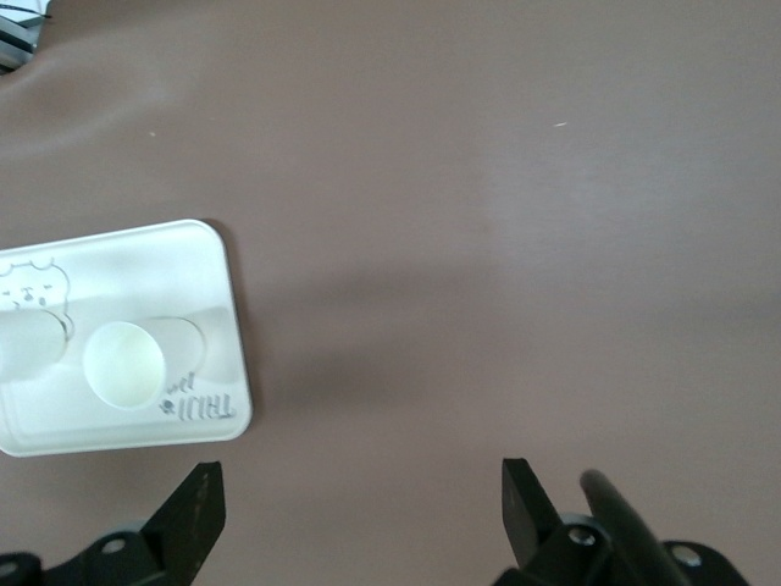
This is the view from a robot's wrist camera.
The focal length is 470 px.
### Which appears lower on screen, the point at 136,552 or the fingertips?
the point at 136,552

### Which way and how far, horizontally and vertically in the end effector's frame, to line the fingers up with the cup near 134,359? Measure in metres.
0.221 to the left, 0.029 down

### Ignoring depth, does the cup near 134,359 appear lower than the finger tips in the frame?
no

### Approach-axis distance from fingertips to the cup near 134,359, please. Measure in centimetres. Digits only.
26.1

